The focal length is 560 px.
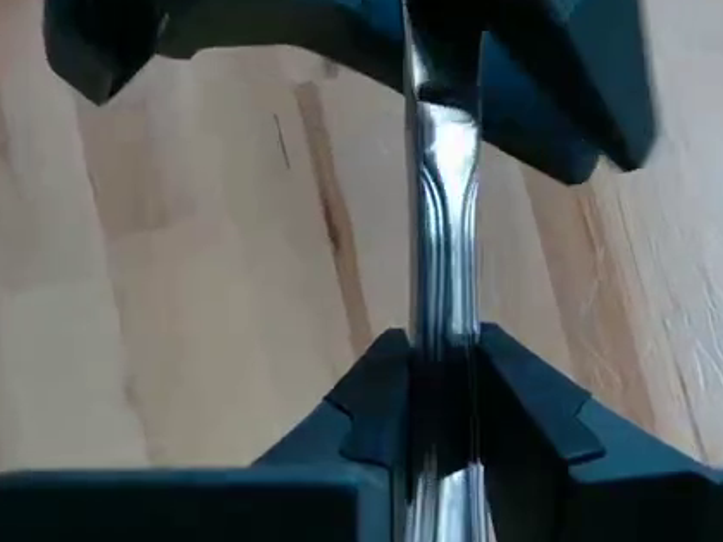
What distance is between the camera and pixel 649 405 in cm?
23.2

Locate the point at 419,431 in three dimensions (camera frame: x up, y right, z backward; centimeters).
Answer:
(-2.5, 0.9, -8.9)

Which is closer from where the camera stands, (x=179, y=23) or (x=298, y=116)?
(x=179, y=23)

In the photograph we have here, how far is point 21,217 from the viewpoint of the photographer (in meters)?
0.23

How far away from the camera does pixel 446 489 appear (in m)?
0.09

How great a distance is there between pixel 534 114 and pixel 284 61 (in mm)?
162

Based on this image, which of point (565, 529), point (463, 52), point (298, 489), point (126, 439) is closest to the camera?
point (298, 489)

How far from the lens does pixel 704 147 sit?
0.24 meters

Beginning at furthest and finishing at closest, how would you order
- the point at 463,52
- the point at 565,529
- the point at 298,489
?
the point at 463,52 → the point at 565,529 → the point at 298,489

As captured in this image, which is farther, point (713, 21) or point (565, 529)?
point (713, 21)

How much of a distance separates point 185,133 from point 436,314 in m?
0.18

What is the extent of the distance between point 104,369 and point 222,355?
0.156ft

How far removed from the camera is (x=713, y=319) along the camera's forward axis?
9.22 inches

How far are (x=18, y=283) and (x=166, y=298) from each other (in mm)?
60

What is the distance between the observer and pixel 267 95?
23.7 cm

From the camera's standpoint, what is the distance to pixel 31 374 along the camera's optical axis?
22.9 cm

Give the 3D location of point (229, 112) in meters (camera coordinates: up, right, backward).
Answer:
(0.067, -0.055, -0.236)

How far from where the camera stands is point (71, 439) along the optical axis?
228mm

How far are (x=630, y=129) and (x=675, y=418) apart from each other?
189 mm

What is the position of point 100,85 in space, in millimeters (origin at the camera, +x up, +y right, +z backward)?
(44, -61, -132)

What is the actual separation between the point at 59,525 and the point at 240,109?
8.69 inches

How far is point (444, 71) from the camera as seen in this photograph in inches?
3.66

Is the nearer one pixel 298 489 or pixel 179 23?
pixel 298 489
